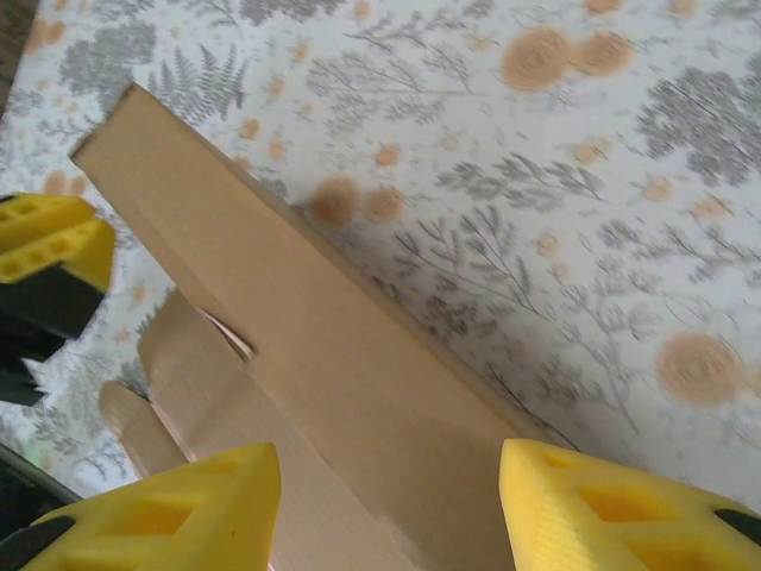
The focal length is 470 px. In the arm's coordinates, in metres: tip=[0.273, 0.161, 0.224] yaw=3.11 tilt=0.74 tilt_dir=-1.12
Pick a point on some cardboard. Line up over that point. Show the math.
Cardboard: at (376, 411)
Spot straight below the gripper: (459, 432)
Gap right in the picture ≈ -0.027 m
Gap up in the picture ≈ 0.007 m
Picture right, in the arm's axes = (cos(yaw), sin(yaw)) = (cos(3.11), sin(3.11)) = (-1.000, 0.032)
Picture up, in the arm's axes = (-sin(yaw), cos(yaw)) = (-0.032, -1.000)
Move = gap right * picture right + gap up * picture up = -0.027 * (-1.000, 0.032) + 0.007 * (-0.032, -1.000) = (0.027, -0.008) m
New position = tip + move = (0.273, 0.161) + (0.027, -0.008) = (0.300, 0.153) m
Distance to move = sqrt(0.027^2 + (-0.008)^2) = 0.028 m
Already lined up (within 0.02 m)? 0.028 >= 0.02, so no
